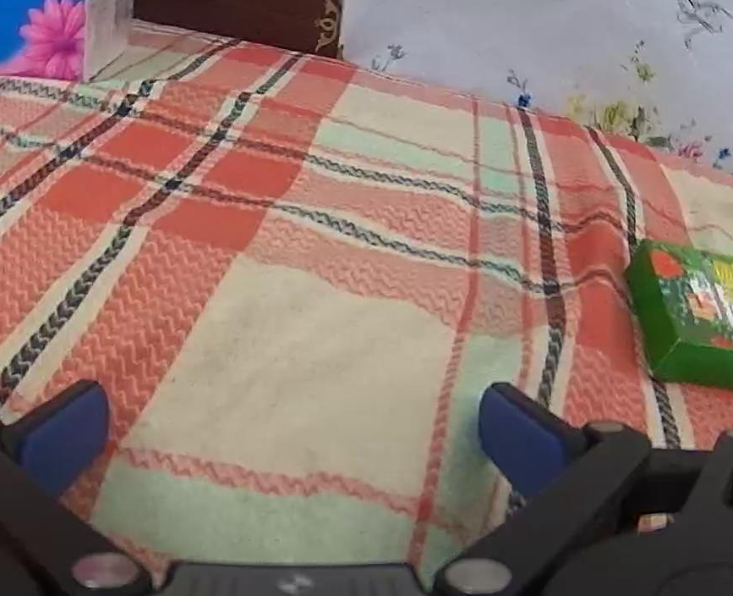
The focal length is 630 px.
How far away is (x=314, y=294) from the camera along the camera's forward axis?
185 mm

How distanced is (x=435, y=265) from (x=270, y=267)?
57mm

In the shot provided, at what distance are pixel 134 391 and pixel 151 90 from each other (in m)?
0.185

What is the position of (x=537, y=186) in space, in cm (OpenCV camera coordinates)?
(7.8, -4.9, 27.6)

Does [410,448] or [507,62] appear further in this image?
[507,62]

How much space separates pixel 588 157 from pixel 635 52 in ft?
0.348

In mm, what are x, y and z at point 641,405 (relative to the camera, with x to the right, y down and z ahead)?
(85, 34, 180)

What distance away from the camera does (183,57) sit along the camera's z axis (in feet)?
1.091

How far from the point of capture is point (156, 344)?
156mm

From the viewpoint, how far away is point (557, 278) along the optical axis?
0.220m

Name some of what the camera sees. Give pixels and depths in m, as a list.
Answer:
- green box (712,323): 0.190 m
- blue tissue box (4,9): 0.239 m
- plaid table (224,239): 0.196 m

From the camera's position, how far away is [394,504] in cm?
13.5

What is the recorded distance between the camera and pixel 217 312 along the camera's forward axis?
0.556 ft

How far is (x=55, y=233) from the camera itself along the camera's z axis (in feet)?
0.595

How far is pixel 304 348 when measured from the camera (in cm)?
16.7

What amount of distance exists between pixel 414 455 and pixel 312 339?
0.044 meters

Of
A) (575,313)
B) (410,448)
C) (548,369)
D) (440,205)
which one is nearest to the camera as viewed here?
(410,448)

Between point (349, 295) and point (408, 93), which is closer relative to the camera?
point (349, 295)
